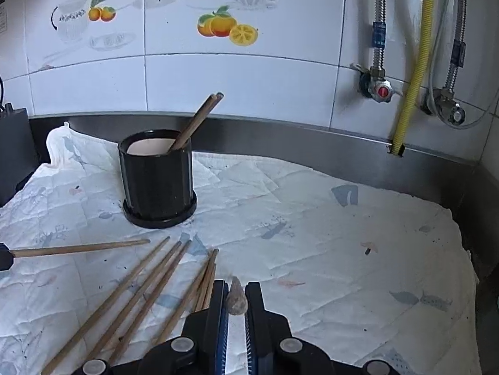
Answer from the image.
[request] Is the dark round cup's width under 7 inches?
[reply] Yes.
[request] If I'm looking through this camera, how far away is the white quilted cloth? Tell me briefly.
[reply] 12.7 inches, roughly.
